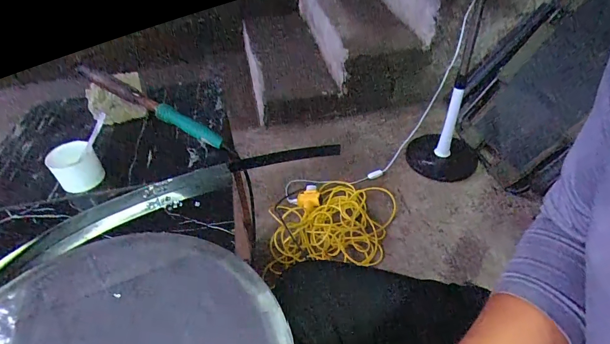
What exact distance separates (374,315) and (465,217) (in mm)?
914

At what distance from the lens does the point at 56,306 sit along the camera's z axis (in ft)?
1.378

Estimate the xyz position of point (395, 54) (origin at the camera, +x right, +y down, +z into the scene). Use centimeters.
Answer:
(44.1, -56.9, 176.1)

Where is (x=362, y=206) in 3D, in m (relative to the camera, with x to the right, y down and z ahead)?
(0.197, 0.116, 1.236)

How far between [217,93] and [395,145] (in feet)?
3.483

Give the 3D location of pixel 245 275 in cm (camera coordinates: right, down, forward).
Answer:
(-7.3, 12.7, 44.4)

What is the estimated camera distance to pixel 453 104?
4.948 ft

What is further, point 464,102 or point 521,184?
point 464,102

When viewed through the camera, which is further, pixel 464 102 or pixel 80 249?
pixel 464 102

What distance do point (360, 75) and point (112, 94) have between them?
49.04 inches

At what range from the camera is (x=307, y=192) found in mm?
1284

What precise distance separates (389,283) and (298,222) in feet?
2.314

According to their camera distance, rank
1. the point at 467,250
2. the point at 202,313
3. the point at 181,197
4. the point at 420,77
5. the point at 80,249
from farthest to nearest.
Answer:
the point at 420,77, the point at 467,250, the point at 181,197, the point at 80,249, the point at 202,313

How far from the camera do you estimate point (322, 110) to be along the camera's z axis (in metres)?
1.814

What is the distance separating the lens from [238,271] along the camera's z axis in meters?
0.448

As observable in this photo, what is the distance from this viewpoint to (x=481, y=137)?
151.3 centimetres

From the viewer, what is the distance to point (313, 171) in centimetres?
142.5

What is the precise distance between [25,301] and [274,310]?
0.287 meters

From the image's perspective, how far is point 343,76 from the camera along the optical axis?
6.177 feet

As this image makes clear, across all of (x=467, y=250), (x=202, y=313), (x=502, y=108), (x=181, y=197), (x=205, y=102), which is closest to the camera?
(x=202, y=313)

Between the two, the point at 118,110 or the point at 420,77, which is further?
the point at 420,77

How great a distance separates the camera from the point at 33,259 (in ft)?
1.512

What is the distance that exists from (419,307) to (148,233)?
1.237ft
